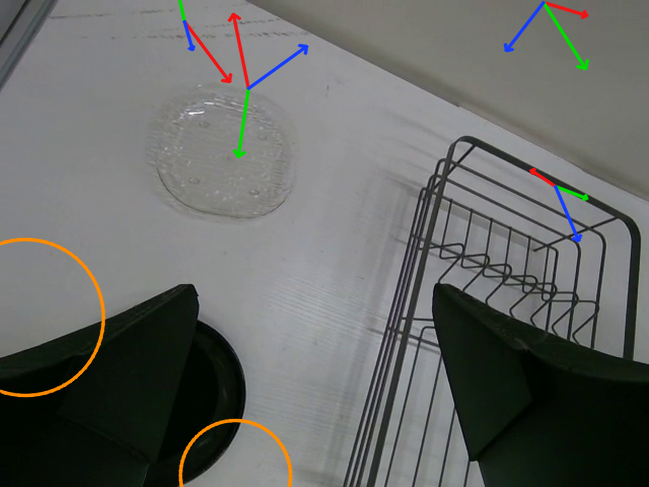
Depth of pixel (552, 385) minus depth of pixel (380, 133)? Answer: -16.7 inches.
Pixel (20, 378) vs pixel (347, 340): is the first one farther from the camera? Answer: No.
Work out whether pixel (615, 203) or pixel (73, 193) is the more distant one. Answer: Pixel (615, 203).
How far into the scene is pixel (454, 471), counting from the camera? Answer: 17.1 inches.
